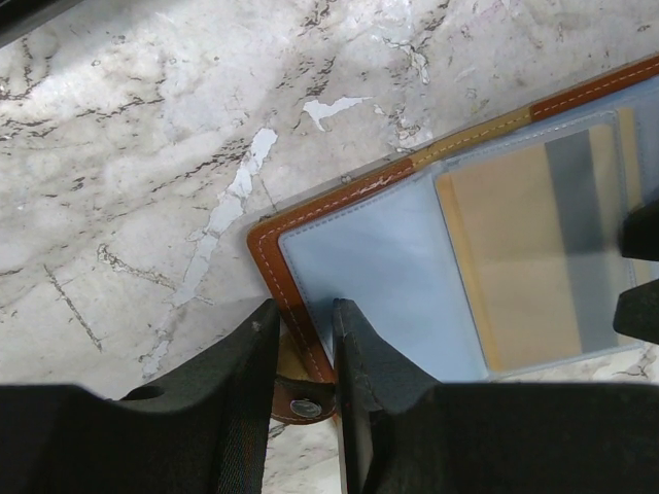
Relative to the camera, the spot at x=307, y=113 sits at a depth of 5.3 inches.
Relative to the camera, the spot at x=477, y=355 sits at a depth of 6.9 inches.
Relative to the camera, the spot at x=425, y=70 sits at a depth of 5.5 inches.
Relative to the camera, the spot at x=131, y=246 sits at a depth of 5.3 inches.
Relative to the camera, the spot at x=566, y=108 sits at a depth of 5.9 inches.
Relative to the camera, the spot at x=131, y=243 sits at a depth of 5.3 inches.
